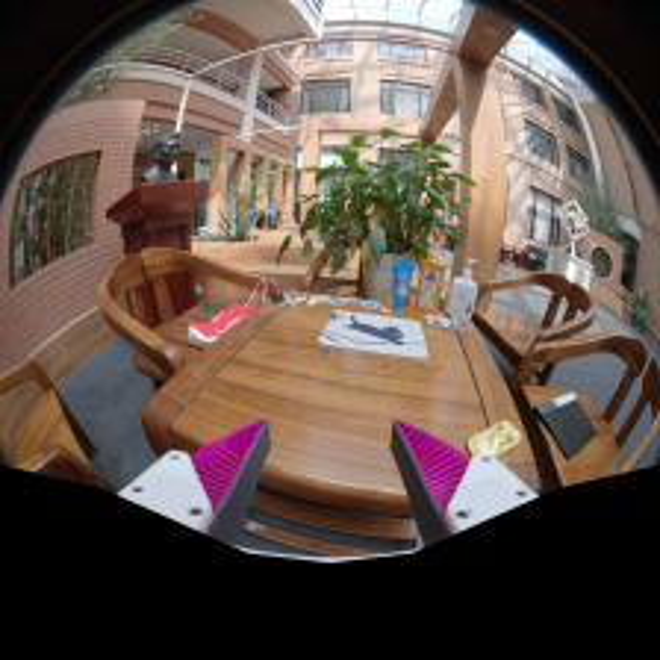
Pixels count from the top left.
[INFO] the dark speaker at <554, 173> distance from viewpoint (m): Not in the image.
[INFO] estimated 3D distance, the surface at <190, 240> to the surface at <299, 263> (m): 1.10
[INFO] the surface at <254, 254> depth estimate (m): 2.54
